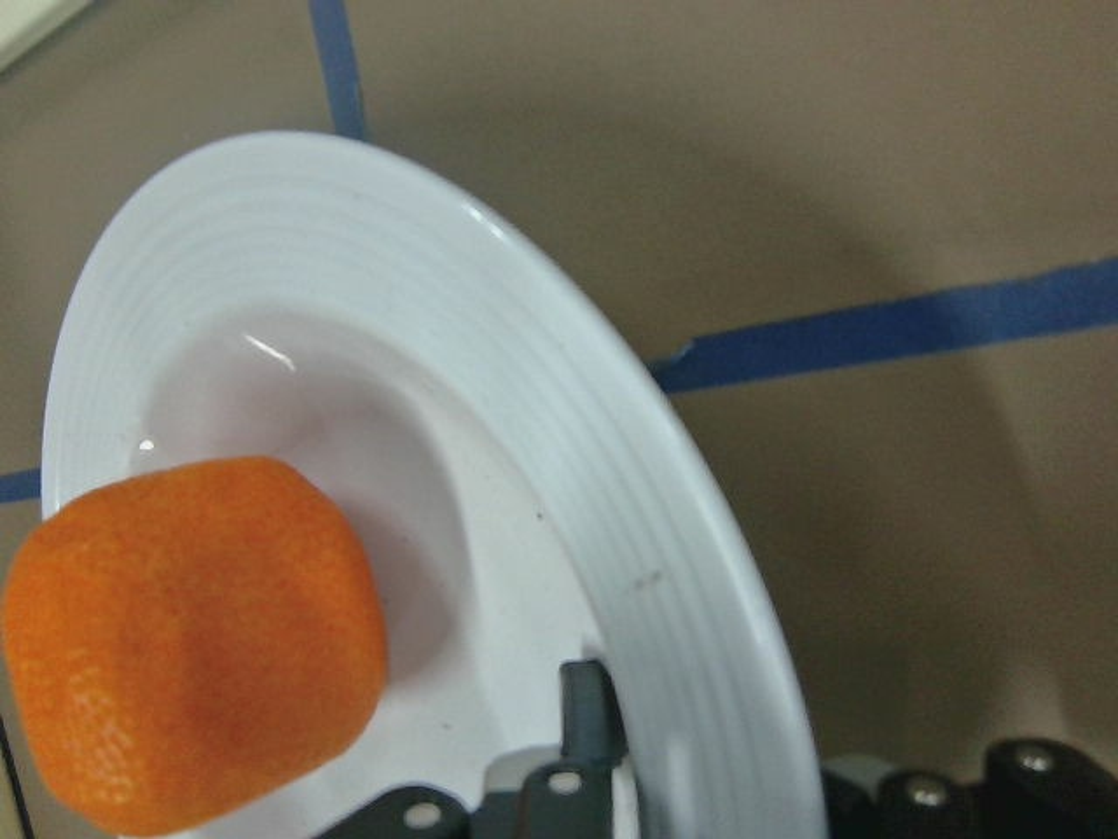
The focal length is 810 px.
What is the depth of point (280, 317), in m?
0.15
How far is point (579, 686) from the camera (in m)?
0.14
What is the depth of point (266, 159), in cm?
13.6
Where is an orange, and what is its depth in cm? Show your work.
Location: (191, 638)
Opposite edges: (144, 476), (245, 805)
Apparent size = √((245 - 144)² + (805 - 476)²) = 344 px
Real size ≈ 6.5 cm
Distance from the camera = focal length × real size / apparent size = 810 × 6.5 / 344 = 15.3 cm
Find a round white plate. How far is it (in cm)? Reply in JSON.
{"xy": [526, 437], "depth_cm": 11.6}
